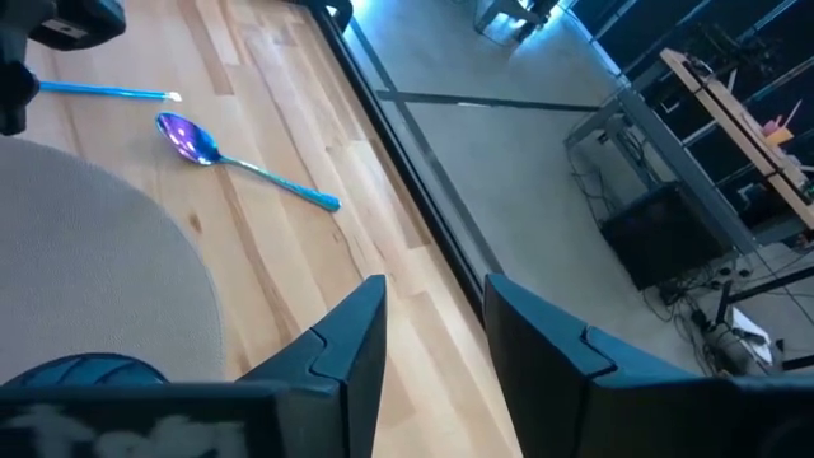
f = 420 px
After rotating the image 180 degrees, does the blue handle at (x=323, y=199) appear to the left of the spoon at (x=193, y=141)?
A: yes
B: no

A

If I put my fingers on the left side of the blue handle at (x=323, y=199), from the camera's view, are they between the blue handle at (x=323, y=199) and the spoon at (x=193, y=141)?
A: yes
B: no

A

